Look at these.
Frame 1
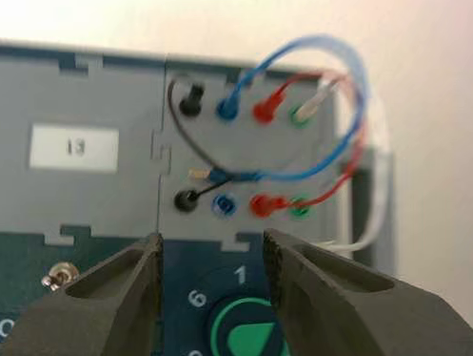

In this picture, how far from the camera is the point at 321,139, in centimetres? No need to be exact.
26
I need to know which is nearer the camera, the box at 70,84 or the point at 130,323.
point at 130,323
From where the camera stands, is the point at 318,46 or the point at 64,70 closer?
point at 64,70
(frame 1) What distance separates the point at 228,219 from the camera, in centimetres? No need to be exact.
24
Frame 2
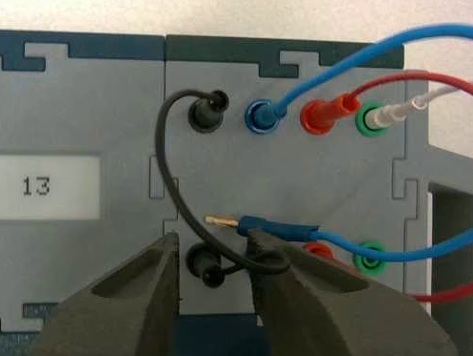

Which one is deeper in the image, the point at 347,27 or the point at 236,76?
point at 347,27
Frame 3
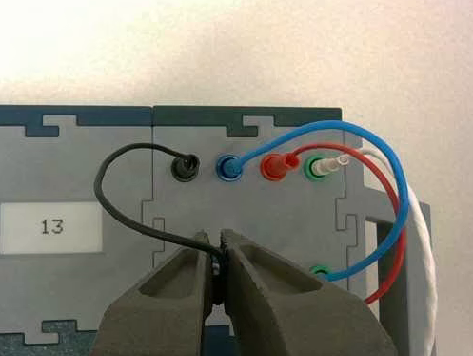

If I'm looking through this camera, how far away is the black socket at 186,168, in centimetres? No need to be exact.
20
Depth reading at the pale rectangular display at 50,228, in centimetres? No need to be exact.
19
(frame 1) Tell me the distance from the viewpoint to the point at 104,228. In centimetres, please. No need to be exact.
22
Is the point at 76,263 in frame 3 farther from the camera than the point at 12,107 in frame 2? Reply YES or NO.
YES
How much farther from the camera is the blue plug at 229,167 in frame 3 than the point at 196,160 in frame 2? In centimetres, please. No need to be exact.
4
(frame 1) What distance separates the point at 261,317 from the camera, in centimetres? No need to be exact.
22
